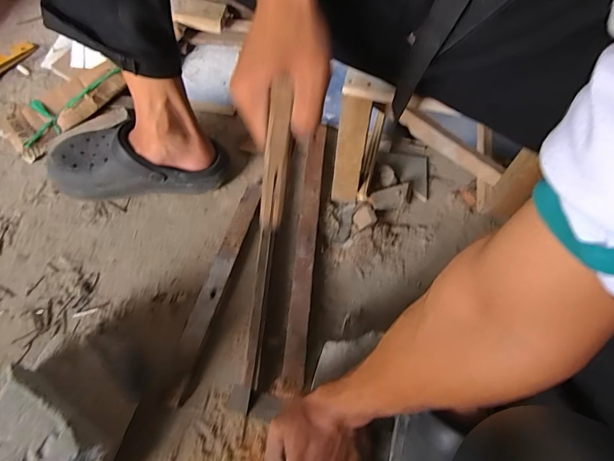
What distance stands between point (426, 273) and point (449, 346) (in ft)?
1.284

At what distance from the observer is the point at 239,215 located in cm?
59.8

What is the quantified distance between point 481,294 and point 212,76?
2.282 feet

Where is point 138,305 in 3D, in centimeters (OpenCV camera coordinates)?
(-24.7, 11.0, 55.8)

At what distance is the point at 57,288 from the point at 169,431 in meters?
0.267

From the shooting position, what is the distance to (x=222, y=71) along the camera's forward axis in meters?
0.752

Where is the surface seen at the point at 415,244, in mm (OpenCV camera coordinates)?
(174, 23, 613)

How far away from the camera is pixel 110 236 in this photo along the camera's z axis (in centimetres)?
60.1

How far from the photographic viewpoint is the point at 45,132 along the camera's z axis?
2.110 ft

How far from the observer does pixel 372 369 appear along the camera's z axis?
0.975 ft

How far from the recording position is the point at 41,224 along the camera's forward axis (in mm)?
602

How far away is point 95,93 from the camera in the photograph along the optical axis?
653 millimetres

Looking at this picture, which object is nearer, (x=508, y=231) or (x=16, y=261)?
(x=508, y=231)

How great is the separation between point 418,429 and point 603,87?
1.090 feet

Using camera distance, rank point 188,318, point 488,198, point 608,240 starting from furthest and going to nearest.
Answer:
point 488,198
point 188,318
point 608,240

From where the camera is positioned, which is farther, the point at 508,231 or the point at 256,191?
the point at 256,191

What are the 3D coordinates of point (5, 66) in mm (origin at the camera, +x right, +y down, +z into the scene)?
(-577, -315, 731)

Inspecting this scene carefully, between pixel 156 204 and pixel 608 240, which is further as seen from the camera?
pixel 156 204

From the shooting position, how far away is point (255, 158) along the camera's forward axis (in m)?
0.665

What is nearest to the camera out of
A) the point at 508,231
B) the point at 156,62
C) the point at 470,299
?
the point at 508,231

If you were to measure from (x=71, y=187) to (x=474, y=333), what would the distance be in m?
0.606

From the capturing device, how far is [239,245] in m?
0.579

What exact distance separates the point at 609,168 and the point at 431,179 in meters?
0.559
